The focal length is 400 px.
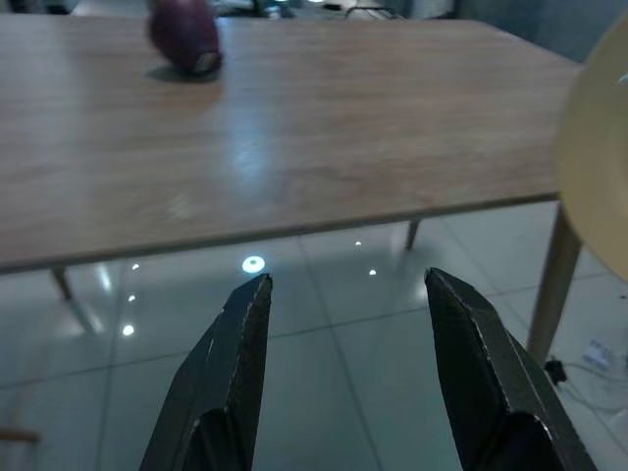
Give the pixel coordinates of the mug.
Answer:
[185,34]

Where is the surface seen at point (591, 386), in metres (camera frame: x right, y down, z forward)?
(0.681, 0.375, 1.001)

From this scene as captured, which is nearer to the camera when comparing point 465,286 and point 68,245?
point 465,286

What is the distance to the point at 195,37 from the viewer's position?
0.408m

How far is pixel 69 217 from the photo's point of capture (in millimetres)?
243

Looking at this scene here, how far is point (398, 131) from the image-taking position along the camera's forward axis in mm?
365

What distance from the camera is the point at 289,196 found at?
27.6 centimetres

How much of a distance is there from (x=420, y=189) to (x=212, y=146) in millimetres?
165

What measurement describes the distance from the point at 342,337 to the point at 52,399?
0.672 meters

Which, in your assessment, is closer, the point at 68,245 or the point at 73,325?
the point at 68,245

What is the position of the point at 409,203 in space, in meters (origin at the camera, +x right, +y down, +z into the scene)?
(0.065, -0.023, 0.284)

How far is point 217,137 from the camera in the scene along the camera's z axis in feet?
1.088

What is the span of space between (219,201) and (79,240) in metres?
0.084

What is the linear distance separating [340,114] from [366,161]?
8.8 centimetres

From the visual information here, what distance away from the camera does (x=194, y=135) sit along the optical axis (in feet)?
1.089

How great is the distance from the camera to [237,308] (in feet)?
0.290

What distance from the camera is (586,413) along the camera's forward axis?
0.941 m
